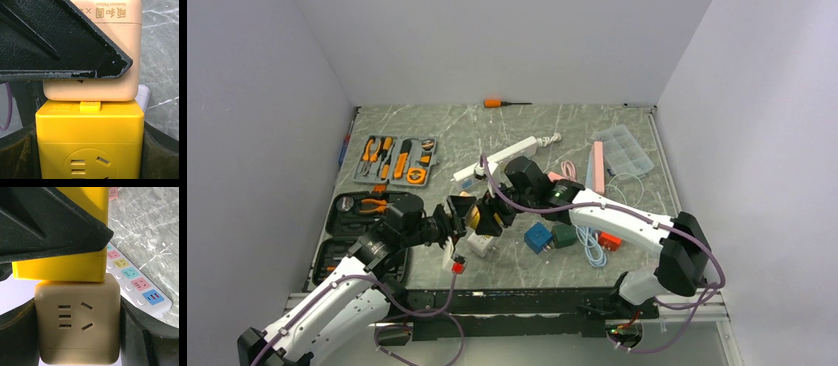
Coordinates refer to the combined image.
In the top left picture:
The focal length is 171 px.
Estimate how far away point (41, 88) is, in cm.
37.5
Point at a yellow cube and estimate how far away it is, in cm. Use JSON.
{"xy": [89, 129], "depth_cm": 8.8}
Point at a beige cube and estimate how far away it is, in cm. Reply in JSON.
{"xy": [91, 84], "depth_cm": 9.4}
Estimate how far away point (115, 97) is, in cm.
9.5
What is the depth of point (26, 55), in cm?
8.1
